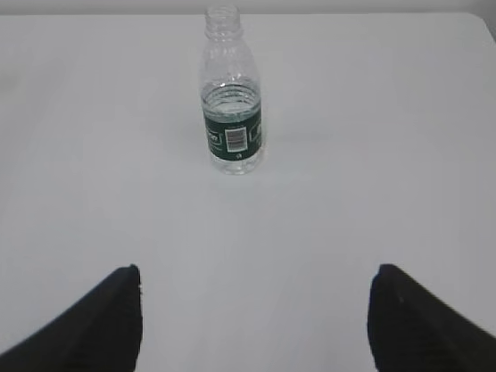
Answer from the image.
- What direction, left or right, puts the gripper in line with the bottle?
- Left.
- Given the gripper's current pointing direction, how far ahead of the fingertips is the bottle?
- 12.0 inches.
